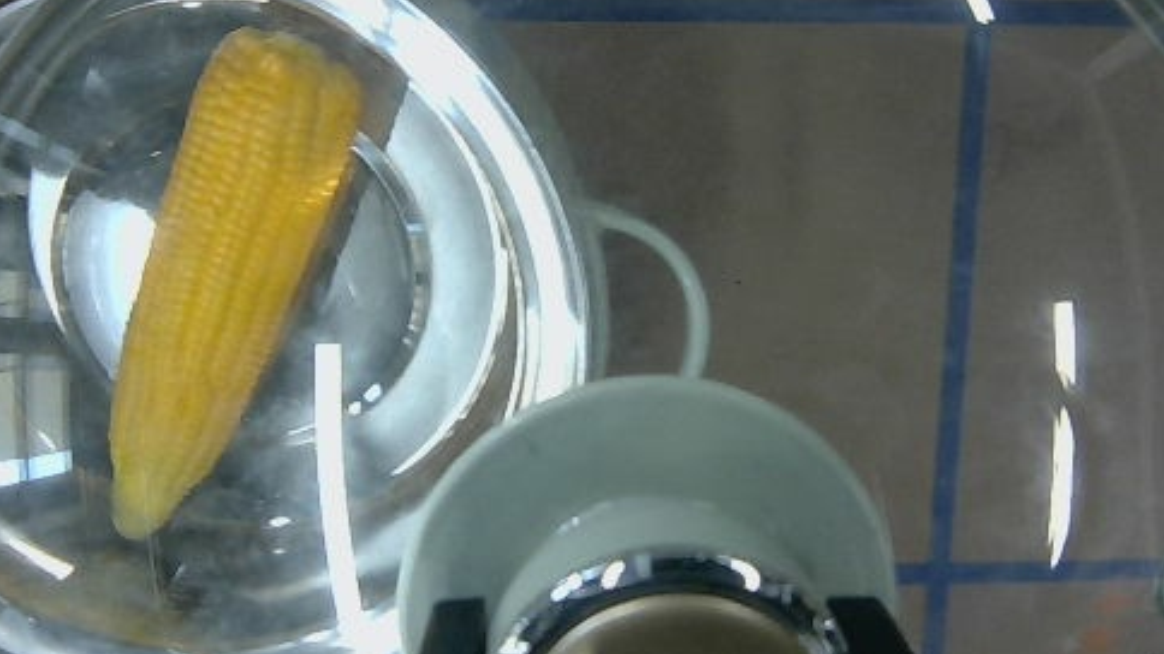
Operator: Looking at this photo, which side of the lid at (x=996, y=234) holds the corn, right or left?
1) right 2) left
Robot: 2
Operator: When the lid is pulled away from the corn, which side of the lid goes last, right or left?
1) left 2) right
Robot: 1
